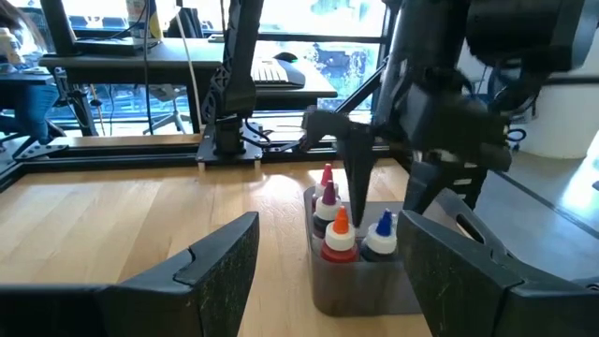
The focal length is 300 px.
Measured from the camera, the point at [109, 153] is 58.6 cm away.
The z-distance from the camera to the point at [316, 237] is 32.2 cm.
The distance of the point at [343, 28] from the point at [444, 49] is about 276.2 cm.
